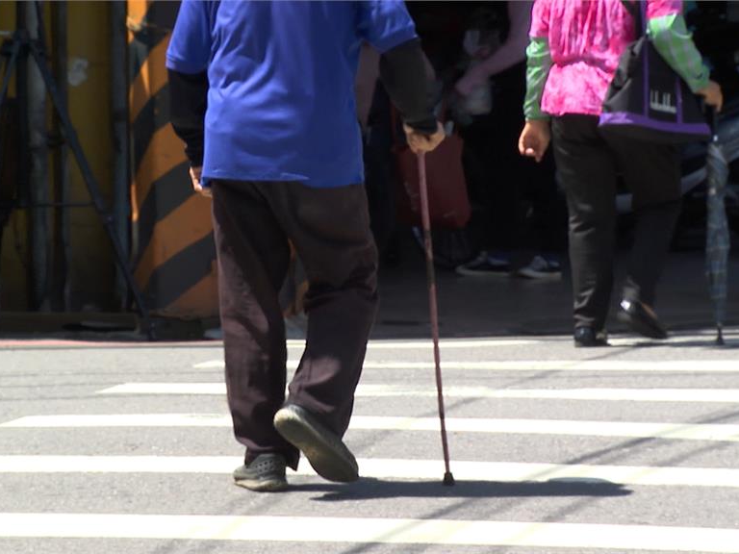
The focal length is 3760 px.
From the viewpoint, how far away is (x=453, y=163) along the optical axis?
82.6 ft

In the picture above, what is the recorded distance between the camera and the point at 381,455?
12508mm

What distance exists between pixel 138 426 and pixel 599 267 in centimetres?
418

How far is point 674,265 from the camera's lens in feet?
87.3

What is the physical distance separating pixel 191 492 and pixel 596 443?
1884 mm

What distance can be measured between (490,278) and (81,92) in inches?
215

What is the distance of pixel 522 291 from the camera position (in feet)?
79.6

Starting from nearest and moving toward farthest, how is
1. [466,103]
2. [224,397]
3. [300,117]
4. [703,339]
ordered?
[300,117]
[224,397]
[703,339]
[466,103]

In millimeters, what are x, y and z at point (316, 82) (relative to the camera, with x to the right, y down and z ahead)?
(-158, -577, 11127)

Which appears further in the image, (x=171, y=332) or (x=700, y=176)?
(x=700, y=176)

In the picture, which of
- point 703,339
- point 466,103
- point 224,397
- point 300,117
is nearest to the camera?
point 300,117

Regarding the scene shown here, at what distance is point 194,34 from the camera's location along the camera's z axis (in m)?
11.3

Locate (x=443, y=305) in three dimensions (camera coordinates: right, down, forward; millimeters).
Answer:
(451, 174, 23043)

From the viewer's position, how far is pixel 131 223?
21360mm

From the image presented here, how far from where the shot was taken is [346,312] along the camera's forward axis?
11.4 metres

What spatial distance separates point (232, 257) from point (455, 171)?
13.8m

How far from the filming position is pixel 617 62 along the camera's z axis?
17.1 meters

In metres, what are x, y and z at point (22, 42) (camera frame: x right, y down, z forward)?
(-1.83, -1.23, 19.82)

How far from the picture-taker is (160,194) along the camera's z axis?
20.4 m

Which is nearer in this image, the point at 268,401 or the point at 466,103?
the point at 268,401

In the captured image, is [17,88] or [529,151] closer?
[529,151]

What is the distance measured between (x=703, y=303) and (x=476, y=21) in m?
5.65

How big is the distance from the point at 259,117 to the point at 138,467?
63.7 inches
